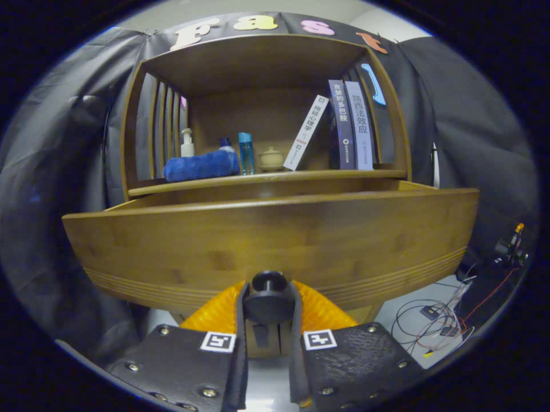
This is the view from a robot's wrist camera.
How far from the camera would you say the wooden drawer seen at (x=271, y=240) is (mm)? 135 millimeters.
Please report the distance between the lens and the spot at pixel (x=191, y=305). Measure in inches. 5.7 inches.
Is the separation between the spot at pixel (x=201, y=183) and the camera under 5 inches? No.
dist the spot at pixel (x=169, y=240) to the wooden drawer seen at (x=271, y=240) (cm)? 8.2 centimeters.
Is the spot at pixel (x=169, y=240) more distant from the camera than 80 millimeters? Yes.
